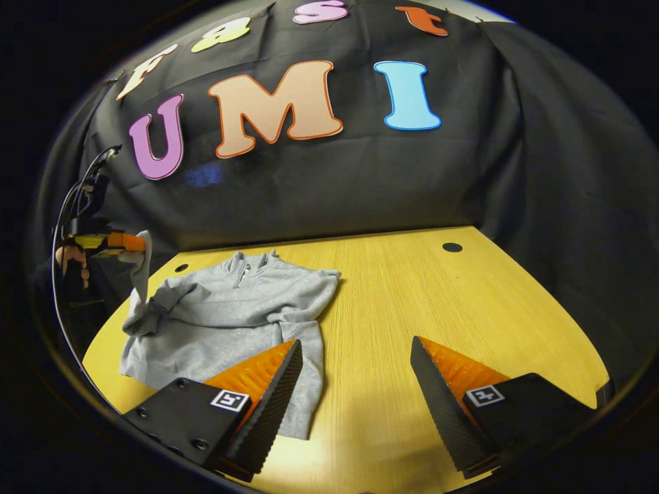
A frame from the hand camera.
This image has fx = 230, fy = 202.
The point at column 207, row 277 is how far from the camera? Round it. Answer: 53 cm
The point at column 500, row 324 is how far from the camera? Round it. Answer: 25 cm
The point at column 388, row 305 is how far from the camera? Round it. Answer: 36 cm
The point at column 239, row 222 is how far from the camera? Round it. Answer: 67 cm
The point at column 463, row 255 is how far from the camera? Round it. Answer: 46 cm
